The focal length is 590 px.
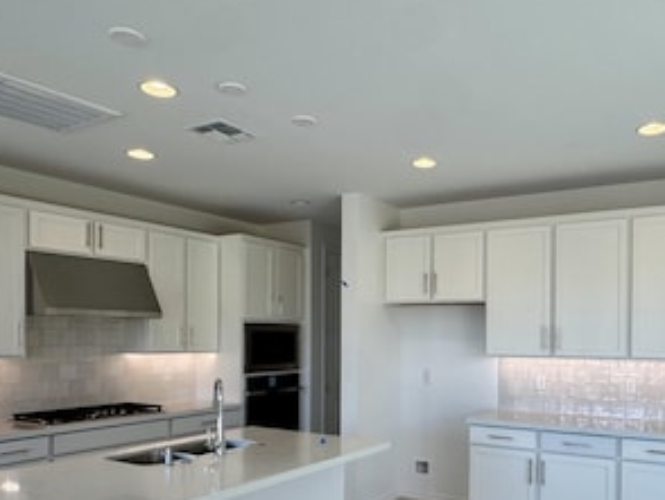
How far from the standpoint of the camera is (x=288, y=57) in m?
2.69

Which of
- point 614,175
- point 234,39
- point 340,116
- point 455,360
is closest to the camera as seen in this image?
point 234,39

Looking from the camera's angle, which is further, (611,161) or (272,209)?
(272,209)

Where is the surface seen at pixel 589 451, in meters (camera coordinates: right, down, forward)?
(1.77, 1.37, 3.64)

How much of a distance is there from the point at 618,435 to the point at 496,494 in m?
1.02

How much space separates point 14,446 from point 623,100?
4.05m

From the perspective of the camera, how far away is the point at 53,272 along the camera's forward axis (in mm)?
4532

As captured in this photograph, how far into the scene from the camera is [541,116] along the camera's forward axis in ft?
10.3

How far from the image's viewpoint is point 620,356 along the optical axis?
149 inches

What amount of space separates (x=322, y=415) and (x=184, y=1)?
15.0 ft

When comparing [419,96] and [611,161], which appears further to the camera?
[611,161]

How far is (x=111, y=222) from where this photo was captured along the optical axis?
4.92m

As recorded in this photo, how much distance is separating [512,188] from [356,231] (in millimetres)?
1302

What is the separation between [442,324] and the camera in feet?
16.8

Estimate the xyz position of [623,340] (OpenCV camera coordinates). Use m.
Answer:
(2.05, 0.63, 3.80)

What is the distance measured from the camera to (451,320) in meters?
5.07

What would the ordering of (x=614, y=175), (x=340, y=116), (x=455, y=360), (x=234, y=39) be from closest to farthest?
1. (x=234, y=39)
2. (x=340, y=116)
3. (x=614, y=175)
4. (x=455, y=360)

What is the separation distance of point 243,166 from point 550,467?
9.83ft

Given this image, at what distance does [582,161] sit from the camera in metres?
3.85

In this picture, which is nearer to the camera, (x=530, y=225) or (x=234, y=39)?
(x=234, y=39)

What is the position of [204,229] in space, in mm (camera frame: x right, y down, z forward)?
(-1143, -135, 6088)

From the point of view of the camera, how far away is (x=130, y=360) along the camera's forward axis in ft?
17.2

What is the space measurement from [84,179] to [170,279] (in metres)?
0.94
